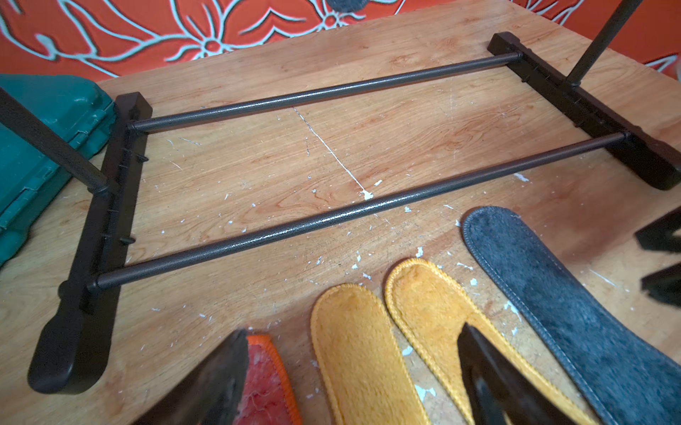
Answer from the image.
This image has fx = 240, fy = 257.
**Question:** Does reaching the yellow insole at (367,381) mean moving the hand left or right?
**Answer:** right

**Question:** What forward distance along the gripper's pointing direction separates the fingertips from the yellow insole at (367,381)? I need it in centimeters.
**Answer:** 3.4

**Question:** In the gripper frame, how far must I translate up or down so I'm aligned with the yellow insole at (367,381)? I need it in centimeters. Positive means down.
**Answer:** 9.0

